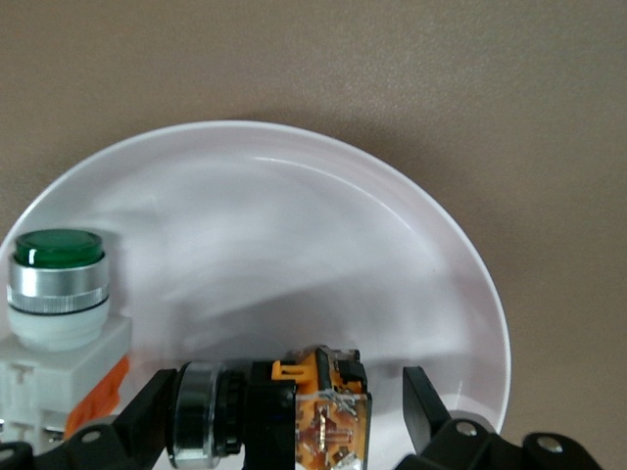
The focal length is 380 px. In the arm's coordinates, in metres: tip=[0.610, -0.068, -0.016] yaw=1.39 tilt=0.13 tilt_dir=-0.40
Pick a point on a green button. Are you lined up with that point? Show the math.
Green button: at (57, 289)
Spot straight below the gripper: (290, 374)
Error right in the image ~ -0.066 m
Error up in the image ~ 0.055 m
Image right, in the arm's axes = (cos(yaw), sin(yaw)) = (cos(1.39), sin(1.39)) = (0.180, 0.984)
Image up, in the arm's axes = (-sin(yaw), cos(yaw)) = (-0.984, 0.180)
Move = error right * image right + error up * image up = -0.066 * (0.180, 0.984) + 0.055 * (-0.984, 0.180) = (-0.066, -0.055) m
Target = tip + move = (0.610, -0.068) + (-0.066, -0.055) = (0.544, -0.123) m
Distance to move = sqrt((-0.066)**2 + (-0.055)**2) = 0.086 m
Lined up (within 0.02 m)? 0.086 >= 0.02, so no
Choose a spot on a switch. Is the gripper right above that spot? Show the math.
Switch: at (268, 410)
Spot straight below the gripper: (290, 374)
Error right in the image ~ -0.004 m
Error up in the image ~ 0.009 m (as if seen from straight overhead; perspective puts the point's pixel below the landing spot)
Image right, in the arm's axes = (cos(yaw), sin(yaw)) = (cos(1.39), sin(1.39)) = (0.180, 0.984)
Image up, in the arm's axes = (-sin(yaw), cos(yaw)) = (-0.984, 0.180)
Move = error right * image right + error up * image up = -0.004 * (0.180, 0.984) + 0.009 * (-0.984, 0.180) = (-0.010, -0.002) m
Target = tip + move = (0.610, -0.068) + (-0.010, -0.002) = (0.600, -0.070) m
Distance to move = sqrt((-0.010)**2 + (-0.002)**2) = 0.010 m
Lined up (within 0.02 m)? 0.010 < 0.02, so yes
